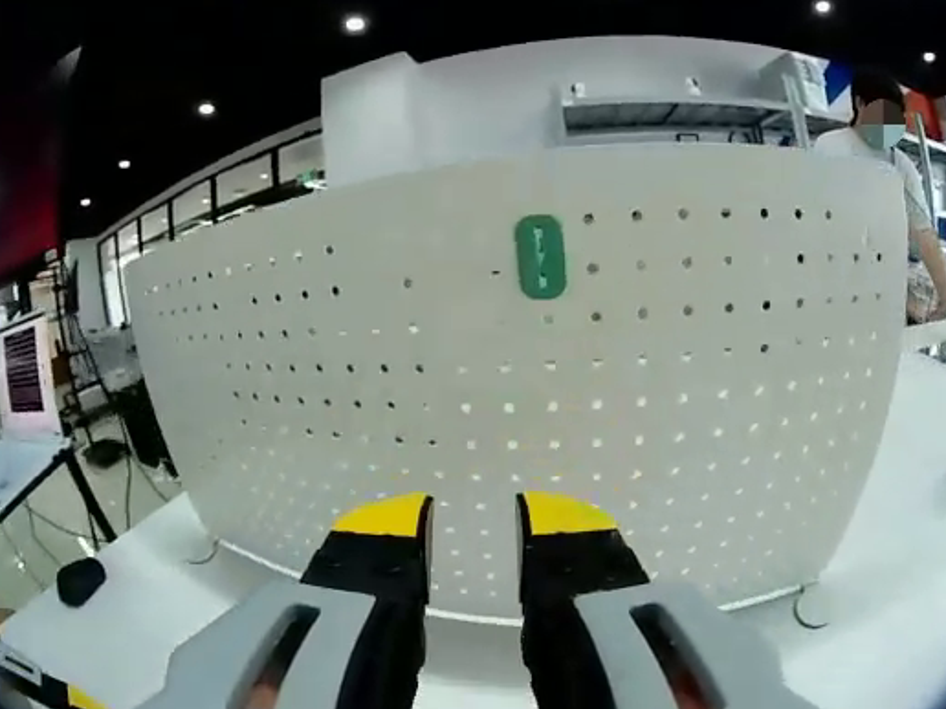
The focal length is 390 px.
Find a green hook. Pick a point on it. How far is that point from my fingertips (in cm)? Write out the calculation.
Where the fingertips would meet: at (505, 472), depth ≈ 12.8 cm
Green hook: at (539, 255), depth ≈ 20.0 cm
Forward = object depth - fingertip depth = 20.0 - 12.8 = 7.2 cm
Right of the fingertips ≈ 2.3 cm
Down from the fingertips ≈ -8.6 cm
Distance = sqrt(forward^2 + right^2 + down^2) = sqrt(7.2^2 + 2.3^2 + (-8.6)^2) = 11.4 cm
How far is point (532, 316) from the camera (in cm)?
20.8
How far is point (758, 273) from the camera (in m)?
0.172
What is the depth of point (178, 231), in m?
3.921
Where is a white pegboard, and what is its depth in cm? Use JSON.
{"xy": [670, 411], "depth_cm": 20.0}
